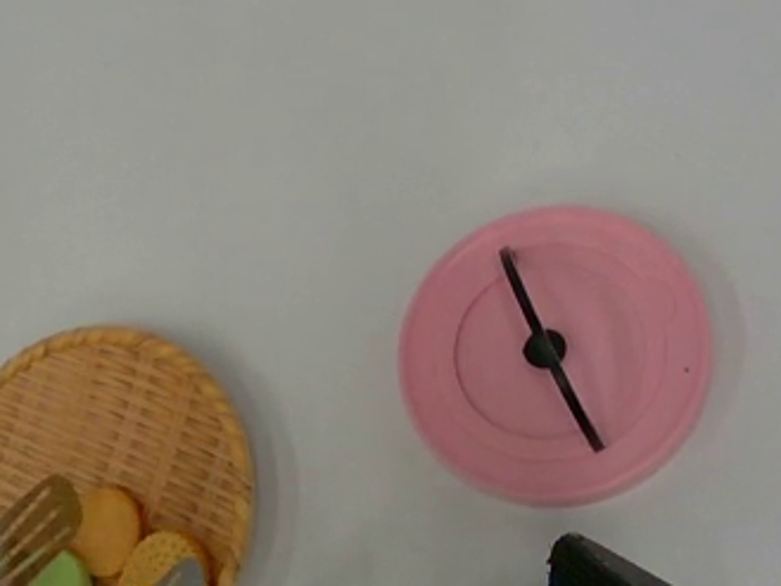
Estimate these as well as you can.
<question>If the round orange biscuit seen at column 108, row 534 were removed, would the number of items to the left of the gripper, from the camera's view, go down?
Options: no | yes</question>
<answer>yes</answer>
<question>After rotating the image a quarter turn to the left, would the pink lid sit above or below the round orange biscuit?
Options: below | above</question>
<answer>above</answer>
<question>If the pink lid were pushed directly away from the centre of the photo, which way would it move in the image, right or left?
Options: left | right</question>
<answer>right</answer>
